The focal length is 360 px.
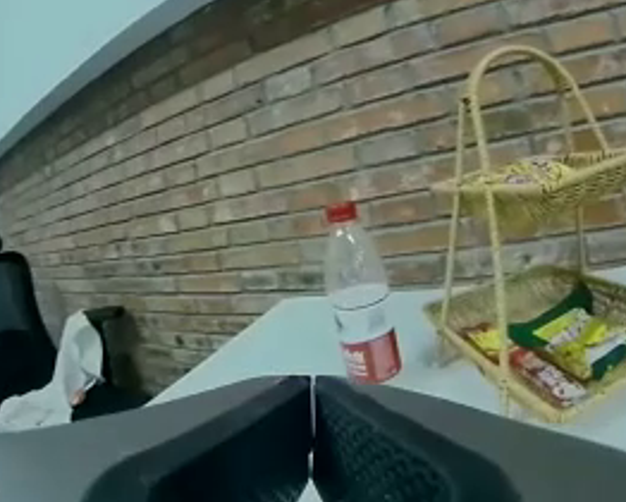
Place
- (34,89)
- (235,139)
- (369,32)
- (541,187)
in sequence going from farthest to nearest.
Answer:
(34,89) → (235,139) → (369,32) → (541,187)

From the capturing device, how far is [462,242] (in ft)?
2.057

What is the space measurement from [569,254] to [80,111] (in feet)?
4.578

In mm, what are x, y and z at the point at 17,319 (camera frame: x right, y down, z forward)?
(-1061, 274, 1099)

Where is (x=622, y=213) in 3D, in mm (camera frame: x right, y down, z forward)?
(510, -47, 488)

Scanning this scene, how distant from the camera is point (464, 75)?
0.537m

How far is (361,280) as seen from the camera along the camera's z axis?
364 mm

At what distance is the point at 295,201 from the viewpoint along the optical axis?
75.3cm

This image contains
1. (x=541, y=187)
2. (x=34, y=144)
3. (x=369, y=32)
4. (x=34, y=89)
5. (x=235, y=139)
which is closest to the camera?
(x=541, y=187)

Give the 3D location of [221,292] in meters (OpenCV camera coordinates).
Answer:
(-0.238, 0.111, 0.927)

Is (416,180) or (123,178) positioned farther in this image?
(123,178)

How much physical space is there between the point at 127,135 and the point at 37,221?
2.777 feet

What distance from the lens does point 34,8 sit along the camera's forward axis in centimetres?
82.4

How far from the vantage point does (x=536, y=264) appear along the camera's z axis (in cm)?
57.8

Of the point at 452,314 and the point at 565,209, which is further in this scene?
the point at 452,314

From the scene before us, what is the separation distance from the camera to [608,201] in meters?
0.495

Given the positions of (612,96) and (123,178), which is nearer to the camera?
(612,96)

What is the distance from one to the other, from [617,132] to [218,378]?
73.0 centimetres

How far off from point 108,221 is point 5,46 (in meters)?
0.804

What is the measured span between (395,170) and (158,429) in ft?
2.044

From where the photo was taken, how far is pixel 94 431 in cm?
7.0

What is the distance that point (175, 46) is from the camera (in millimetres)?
781

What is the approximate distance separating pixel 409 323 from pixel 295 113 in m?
0.457
